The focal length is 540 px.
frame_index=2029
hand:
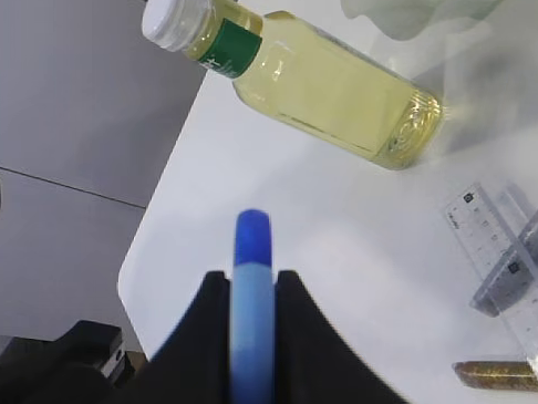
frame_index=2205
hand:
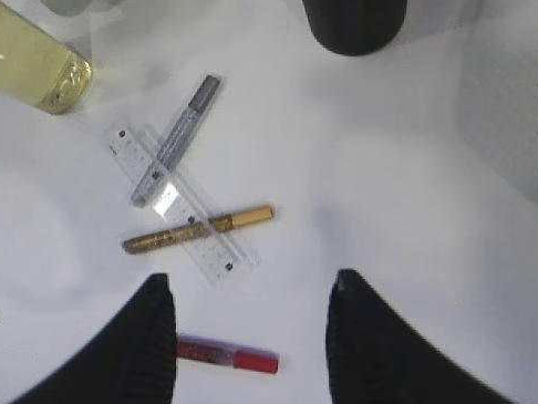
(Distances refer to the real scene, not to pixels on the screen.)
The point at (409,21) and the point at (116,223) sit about 30.0 centimetres from each other.
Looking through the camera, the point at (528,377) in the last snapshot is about 38.9 centimetres away.
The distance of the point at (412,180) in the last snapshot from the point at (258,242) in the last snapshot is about 13.1 centimetres.
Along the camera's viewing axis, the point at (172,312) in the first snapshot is 62.2 centimetres out.
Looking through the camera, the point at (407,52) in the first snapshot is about 42.6 centimetres away.
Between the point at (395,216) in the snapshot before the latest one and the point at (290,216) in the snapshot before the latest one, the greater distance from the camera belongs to the point at (290,216) in the snapshot before the latest one.
